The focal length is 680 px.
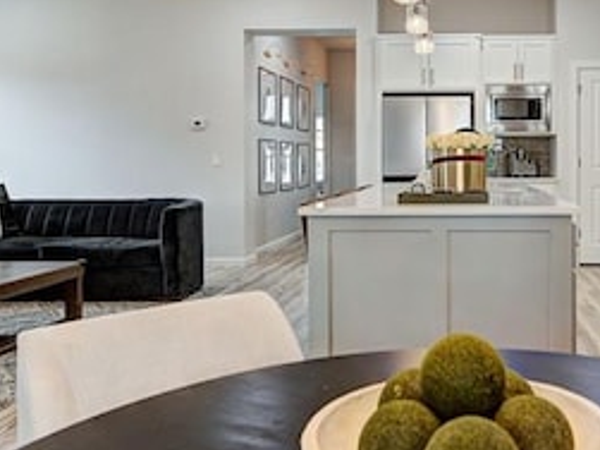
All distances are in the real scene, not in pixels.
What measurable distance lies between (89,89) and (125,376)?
266 inches

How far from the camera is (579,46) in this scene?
6.24 meters

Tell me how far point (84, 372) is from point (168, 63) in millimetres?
6498

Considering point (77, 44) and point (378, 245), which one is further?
point (77, 44)

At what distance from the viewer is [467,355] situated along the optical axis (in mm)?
617

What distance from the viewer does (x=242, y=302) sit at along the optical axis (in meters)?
1.43

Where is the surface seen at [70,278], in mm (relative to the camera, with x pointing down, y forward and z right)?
(314, 4647, -1341)

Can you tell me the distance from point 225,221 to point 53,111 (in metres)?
2.09

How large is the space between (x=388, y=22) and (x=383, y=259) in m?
4.87

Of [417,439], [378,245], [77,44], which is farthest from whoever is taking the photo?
[77,44]

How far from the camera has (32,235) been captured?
6647 mm

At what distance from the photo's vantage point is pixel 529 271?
2.59m

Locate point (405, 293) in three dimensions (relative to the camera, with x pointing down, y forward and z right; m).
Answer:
(0.27, 2.74, 0.44)

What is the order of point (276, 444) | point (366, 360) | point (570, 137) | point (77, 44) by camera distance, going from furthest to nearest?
1. point (77, 44)
2. point (570, 137)
3. point (366, 360)
4. point (276, 444)

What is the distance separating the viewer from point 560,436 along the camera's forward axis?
1.78 ft

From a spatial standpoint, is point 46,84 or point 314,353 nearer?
point 314,353

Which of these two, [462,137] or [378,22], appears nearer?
[462,137]

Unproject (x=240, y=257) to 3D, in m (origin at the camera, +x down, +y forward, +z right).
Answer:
(0.32, 7.34, -0.54)

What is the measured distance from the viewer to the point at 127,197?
7.55 m

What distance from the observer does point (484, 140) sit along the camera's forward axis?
2.90 metres

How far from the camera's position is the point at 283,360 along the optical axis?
54.5 inches

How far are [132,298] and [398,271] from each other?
3.46m

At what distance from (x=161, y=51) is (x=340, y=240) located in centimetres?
515
